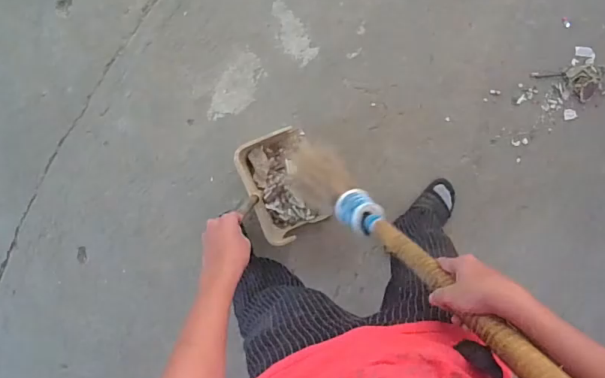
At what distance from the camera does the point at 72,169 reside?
1362mm

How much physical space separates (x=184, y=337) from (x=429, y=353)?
263mm

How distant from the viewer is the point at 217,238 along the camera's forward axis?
60.1 centimetres

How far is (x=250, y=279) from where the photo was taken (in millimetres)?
1164

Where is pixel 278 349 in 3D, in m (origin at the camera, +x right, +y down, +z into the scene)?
(-0.036, 0.227, 0.629)

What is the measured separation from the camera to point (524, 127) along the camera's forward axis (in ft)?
4.115

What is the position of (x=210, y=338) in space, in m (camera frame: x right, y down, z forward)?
(-0.101, 0.161, 0.475)

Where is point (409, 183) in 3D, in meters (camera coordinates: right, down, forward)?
(0.312, -0.016, 1.324)

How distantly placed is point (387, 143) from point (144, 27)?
81.5cm

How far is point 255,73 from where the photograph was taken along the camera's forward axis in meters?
1.290

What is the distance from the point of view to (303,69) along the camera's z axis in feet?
4.169

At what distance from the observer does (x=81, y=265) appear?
1.382 m

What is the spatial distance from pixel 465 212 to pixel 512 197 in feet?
0.518

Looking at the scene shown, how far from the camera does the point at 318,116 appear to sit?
128.7 cm

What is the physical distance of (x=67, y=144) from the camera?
1.351 metres

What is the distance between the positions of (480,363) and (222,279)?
1.050 ft
